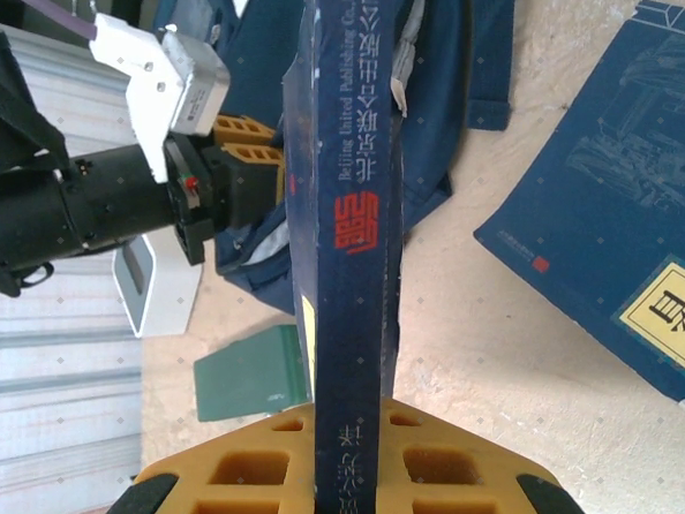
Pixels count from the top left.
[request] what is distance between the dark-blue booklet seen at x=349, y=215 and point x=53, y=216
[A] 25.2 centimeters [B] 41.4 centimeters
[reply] A
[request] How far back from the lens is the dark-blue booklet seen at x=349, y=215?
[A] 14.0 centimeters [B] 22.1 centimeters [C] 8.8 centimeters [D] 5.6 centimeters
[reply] D
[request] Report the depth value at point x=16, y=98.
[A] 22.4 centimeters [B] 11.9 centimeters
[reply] A
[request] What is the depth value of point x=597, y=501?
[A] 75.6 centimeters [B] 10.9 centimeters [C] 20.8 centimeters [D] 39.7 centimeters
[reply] C
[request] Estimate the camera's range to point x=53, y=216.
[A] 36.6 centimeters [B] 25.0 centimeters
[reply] B
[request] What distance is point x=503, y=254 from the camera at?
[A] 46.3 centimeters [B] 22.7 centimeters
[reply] B
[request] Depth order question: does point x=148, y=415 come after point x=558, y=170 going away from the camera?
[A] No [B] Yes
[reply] B
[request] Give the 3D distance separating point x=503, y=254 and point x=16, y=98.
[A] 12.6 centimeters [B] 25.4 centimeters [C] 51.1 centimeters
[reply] B
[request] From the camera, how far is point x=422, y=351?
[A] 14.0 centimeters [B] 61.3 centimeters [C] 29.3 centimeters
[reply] C
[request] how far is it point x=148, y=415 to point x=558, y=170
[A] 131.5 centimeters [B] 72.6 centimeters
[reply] B
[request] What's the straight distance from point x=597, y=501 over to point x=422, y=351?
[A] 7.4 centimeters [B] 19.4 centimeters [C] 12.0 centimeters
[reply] C
